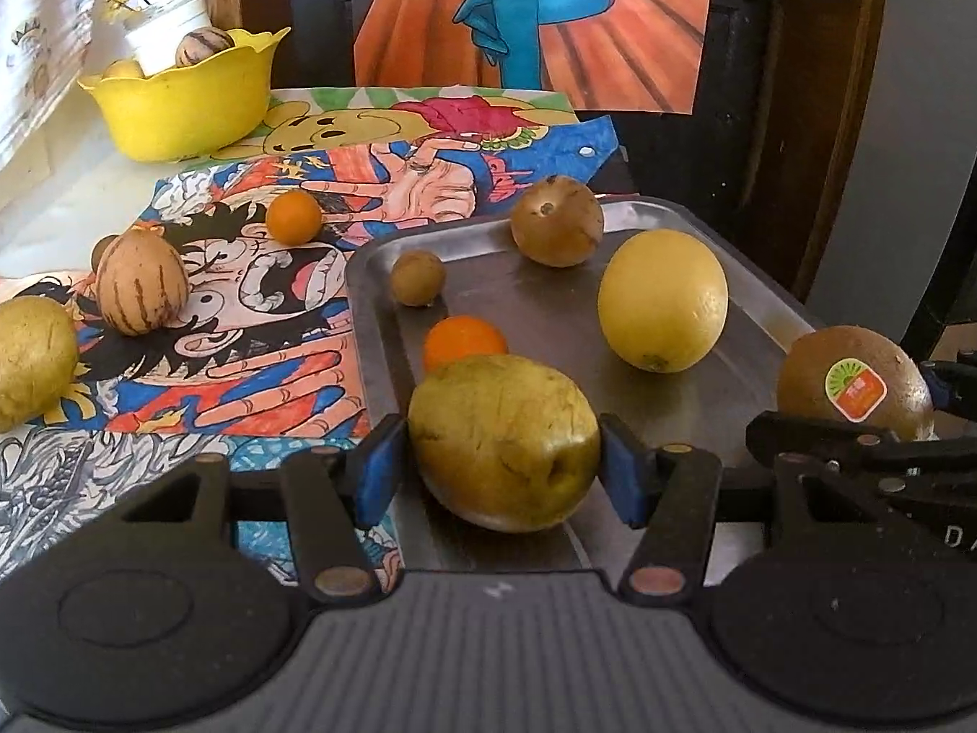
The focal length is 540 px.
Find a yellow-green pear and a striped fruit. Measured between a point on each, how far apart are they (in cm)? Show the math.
Yellow-green pear: at (505, 441), depth ≈ 12.2 cm
Striped fruit: at (141, 283), depth ≈ 21.4 cm
Offset across the image ≈ 17.7 cm
Depth offset = 21.4 - 12.2 = 9.2 cm
Straight-line distance = √(offset across the image² + depth offset²) = √(17.7² + 9.2²) = 19.9 cm
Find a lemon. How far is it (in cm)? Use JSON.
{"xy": [662, 301], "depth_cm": 19.4}
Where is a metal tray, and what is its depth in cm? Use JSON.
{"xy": [749, 301], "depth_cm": 25.5}
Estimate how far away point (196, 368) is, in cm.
21.6
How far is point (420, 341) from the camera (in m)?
0.237
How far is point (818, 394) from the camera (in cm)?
15.6
